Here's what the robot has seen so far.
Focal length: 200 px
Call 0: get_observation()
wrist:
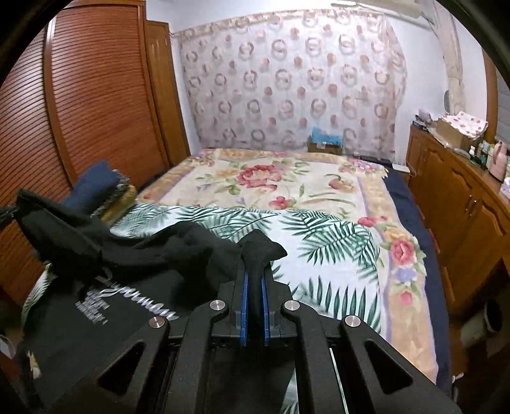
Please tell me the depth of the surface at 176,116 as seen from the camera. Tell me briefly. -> About 1.8 m from the camera.
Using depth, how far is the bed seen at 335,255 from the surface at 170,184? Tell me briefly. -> Approximately 1.0 m.
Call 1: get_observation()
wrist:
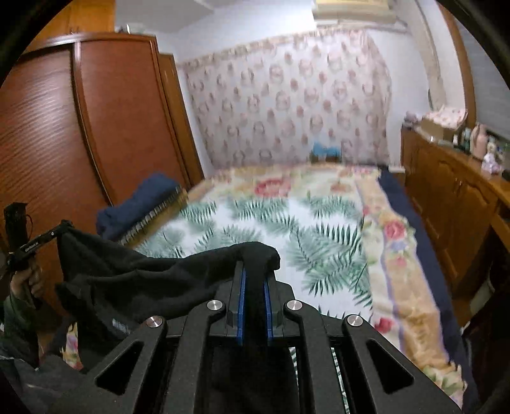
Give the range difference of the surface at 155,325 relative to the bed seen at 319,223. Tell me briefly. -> About -0.3 m.
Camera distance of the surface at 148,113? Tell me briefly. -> 1.1 m, roughly.
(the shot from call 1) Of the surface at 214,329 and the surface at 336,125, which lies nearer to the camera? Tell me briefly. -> The surface at 214,329.
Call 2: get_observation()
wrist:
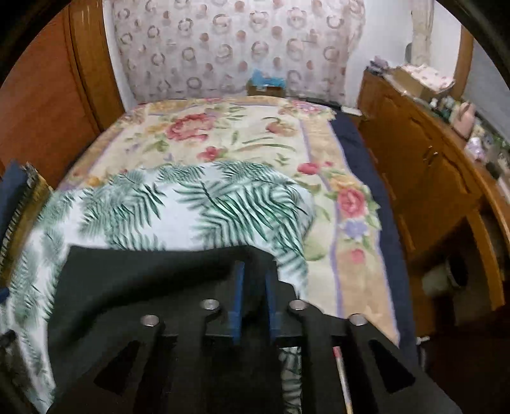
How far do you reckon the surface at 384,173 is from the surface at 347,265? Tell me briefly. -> About 1.1 m.
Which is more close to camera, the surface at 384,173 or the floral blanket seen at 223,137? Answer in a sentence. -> The floral blanket seen at 223,137 is closer.
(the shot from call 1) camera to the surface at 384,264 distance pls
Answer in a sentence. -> It's roughly 0.6 m from the lens.
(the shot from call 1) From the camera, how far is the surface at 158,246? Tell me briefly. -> 0.5 m.
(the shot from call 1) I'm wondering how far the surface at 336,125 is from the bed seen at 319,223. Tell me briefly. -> Around 1.8 m.
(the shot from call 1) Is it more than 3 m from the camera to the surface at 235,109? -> no
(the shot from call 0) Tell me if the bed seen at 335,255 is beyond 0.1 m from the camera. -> yes
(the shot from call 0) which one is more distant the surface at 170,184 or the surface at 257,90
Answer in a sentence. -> The more distant is the surface at 257,90.
